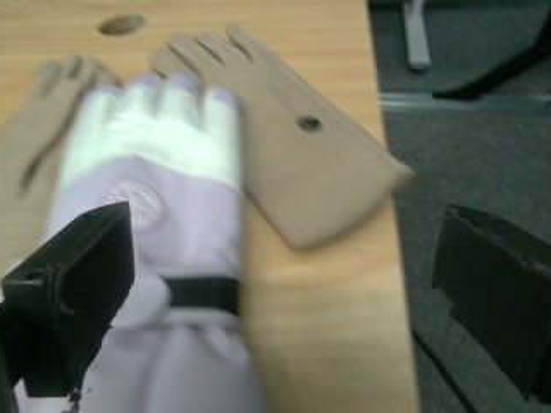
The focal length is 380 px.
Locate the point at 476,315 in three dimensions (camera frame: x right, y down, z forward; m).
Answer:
(0.042, 0.023, 0.082)

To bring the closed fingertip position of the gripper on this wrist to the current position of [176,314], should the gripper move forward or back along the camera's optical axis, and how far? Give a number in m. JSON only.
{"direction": "forward", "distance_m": 0.029}

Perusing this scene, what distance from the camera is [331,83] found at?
293 millimetres

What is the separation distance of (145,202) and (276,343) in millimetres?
89

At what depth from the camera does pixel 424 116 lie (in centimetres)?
122.4

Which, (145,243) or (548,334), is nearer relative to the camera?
(548,334)

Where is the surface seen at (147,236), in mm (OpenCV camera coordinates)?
(-58, 14, 166)

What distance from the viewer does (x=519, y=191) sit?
102.3 cm

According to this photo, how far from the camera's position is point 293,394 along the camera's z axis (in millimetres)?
154

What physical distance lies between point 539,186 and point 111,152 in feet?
3.763

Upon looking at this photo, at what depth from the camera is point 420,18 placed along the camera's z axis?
1.542 meters

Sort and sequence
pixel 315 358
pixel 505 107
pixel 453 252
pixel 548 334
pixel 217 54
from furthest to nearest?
pixel 505 107
pixel 217 54
pixel 315 358
pixel 453 252
pixel 548 334

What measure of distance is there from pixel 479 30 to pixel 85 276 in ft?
6.137

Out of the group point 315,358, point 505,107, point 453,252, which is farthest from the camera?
point 505,107

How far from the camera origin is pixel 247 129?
243mm

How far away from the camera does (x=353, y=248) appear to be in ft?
0.649

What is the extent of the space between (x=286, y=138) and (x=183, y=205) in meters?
0.086

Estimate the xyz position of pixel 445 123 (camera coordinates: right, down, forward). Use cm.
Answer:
(52.1, -25.9, 119.9)

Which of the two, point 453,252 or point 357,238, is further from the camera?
point 357,238

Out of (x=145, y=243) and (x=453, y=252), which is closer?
(x=453, y=252)

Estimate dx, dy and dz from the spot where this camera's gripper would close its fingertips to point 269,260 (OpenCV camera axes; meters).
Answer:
(-0.003, 0.022, 0.082)

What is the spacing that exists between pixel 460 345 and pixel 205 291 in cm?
79.0

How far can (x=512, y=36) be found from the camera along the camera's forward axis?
1527mm

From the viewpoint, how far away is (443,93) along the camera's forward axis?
4.157ft

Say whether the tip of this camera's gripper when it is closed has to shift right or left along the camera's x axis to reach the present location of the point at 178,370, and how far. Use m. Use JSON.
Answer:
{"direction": "left", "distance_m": 0.034}

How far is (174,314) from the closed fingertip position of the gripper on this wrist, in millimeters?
60
